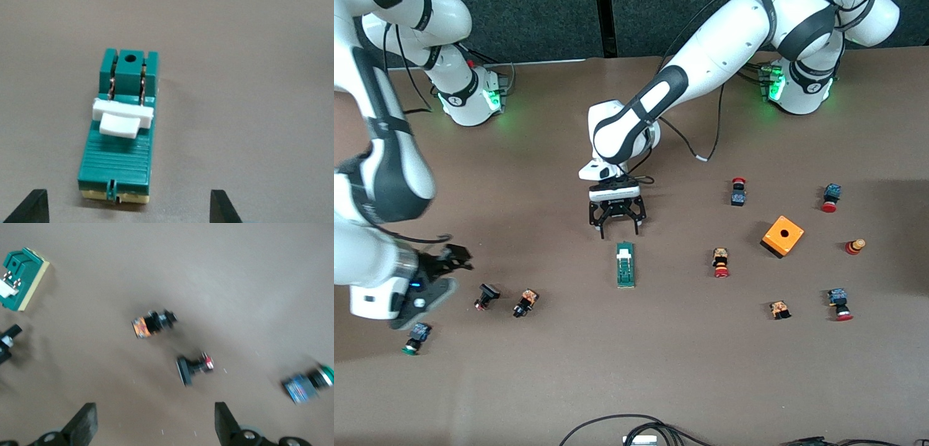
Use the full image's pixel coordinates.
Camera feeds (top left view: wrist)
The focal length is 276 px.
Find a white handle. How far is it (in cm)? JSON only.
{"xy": [123, 119], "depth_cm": 17.0}
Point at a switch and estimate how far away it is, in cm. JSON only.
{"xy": [120, 145], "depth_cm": 17.4}
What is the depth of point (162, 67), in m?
0.27
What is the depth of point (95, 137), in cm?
17.7
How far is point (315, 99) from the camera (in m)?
0.25
